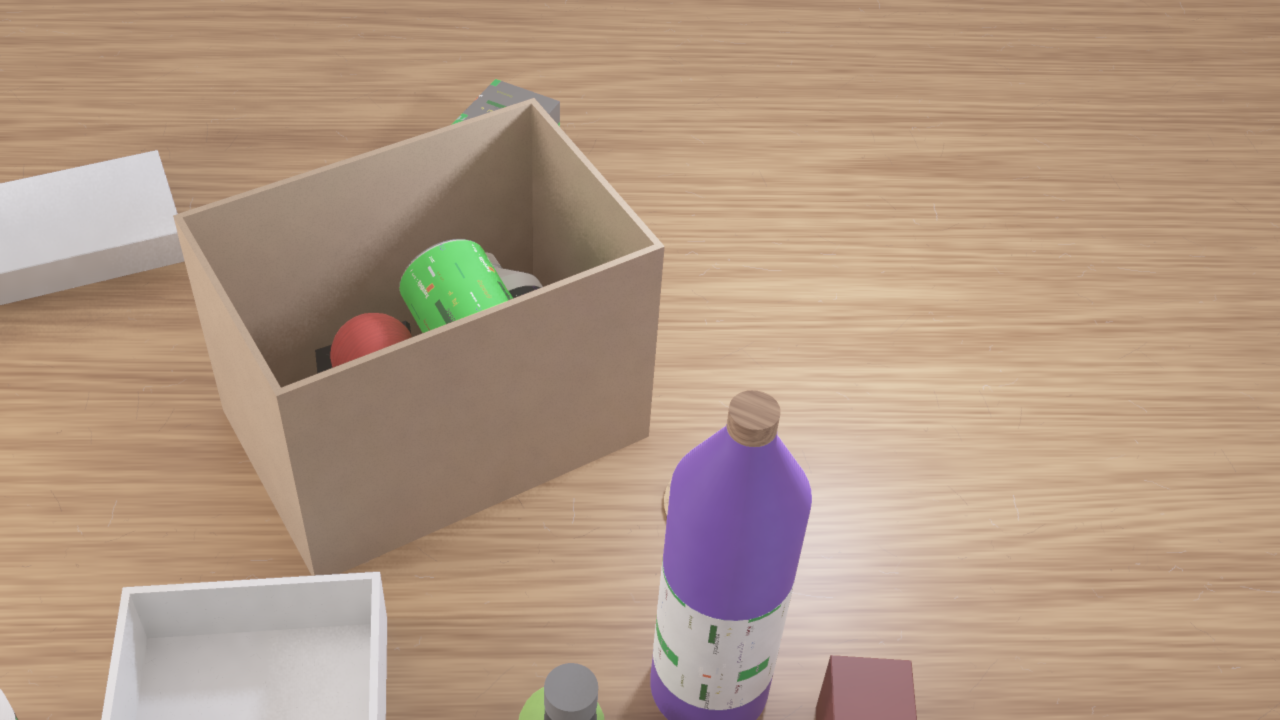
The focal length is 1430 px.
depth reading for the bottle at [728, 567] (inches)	34.2
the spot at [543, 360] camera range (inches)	41.8
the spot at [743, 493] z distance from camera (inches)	33.1
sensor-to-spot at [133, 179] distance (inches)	52.9
